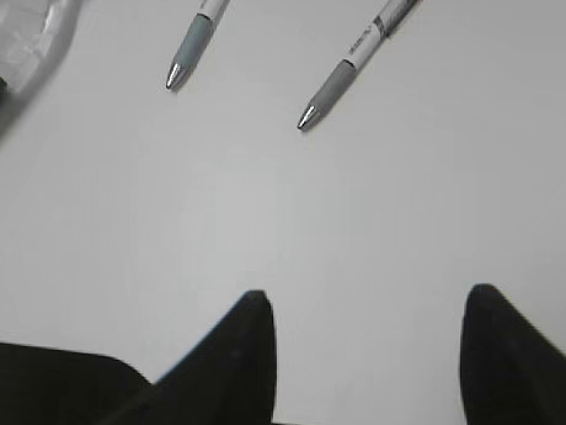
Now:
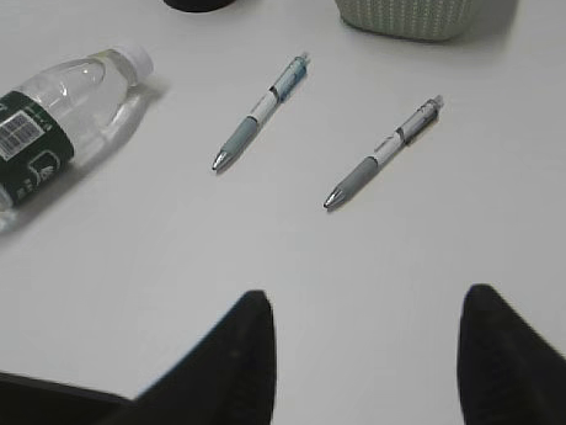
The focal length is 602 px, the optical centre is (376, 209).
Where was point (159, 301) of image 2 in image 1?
[133, 252]
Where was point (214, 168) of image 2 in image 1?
[168, 86]
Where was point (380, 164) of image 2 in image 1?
[358, 68]
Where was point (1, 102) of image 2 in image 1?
out of view
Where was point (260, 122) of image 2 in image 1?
[213, 19]
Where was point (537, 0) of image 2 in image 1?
out of view
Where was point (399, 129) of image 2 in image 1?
[377, 19]
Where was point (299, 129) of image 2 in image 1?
[261, 25]
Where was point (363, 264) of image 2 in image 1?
[346, 193]
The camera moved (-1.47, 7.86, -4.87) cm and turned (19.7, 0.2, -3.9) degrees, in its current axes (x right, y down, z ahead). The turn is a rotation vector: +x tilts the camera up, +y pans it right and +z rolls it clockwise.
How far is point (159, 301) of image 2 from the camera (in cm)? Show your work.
In image 1: (133, 252)
Lens distortion: small
Corrected for the turn = (133, 252) rotated by (-19.7, -0.2, 3.9) degrees = (100, 455)
Parallax in y = 455 - 301 = 154 px
Pixels from centre = 455 - 209 = 246 px
Depth = (focal length * move down - pixels from centre * move ahead) / parallax = (602 * 7.86 - 246 * (-4.87)) / 154 = (4731.72 - (-1198.02)) / 154 = 5929.74 / 154 = 38.5 cm
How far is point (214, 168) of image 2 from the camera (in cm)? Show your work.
In image 1: (168, 86)
Lens distortion: small
Corrected for the turn = (168, 86) rotated by (-19.7, -0.2, 3.9) degrees = (170, 281)
Parallax in y = 281 - 168 = 113 px
Pixels from centre = 281 - 209 = 72 px
Depth = (focal length * move down - pixels from centre * move ahead) / parallax = (602 * 7.86 - 72 * (-4.87)) / 113 = (4731.72 - (-350.64)) / 113 = 5082.36 / 113 = 45.0 cm
